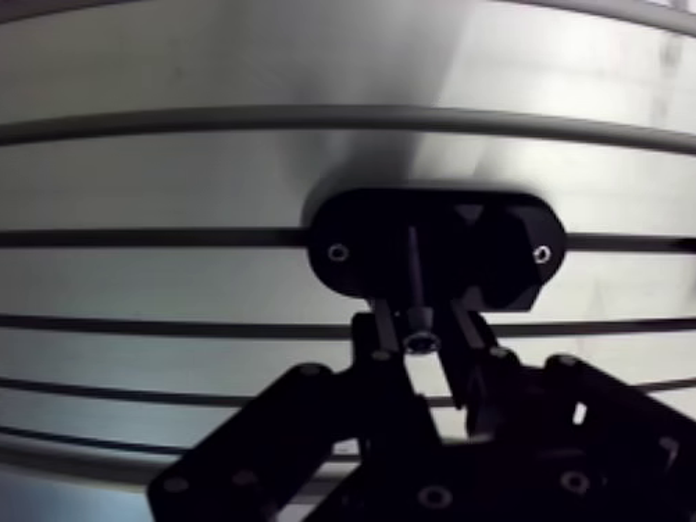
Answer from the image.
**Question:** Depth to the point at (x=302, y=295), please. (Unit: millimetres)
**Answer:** 226 millimeters

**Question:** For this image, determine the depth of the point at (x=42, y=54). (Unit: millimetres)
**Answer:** 160 millimeters

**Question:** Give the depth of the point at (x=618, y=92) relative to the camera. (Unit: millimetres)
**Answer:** 176 millimeters

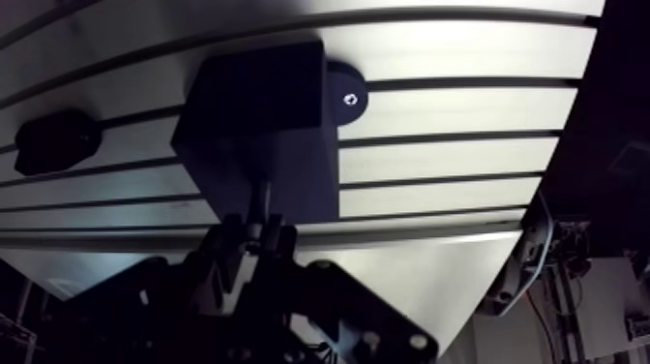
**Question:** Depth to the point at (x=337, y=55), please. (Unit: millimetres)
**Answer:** 208 millimeters

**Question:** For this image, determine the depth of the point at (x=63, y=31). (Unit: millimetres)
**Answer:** 182 millimeters

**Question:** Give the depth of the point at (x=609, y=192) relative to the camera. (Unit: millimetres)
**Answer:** 1817 millimeters

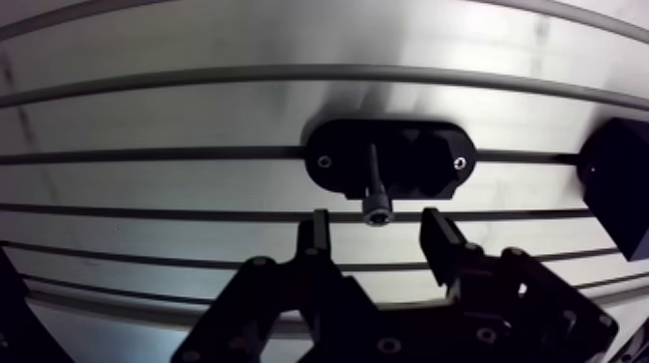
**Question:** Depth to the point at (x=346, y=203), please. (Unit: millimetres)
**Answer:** 243 millimeters

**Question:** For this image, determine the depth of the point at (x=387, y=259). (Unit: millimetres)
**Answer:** 272 millimeters

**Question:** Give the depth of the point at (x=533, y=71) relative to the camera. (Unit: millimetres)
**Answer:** 184 millimeters

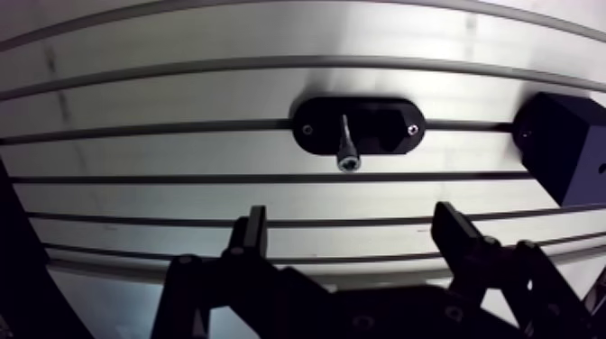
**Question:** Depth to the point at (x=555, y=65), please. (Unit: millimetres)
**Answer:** 225 millimeters

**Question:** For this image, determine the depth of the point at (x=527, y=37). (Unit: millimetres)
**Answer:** 217 millimeters

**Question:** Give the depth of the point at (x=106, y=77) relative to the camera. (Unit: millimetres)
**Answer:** 254 millimeters

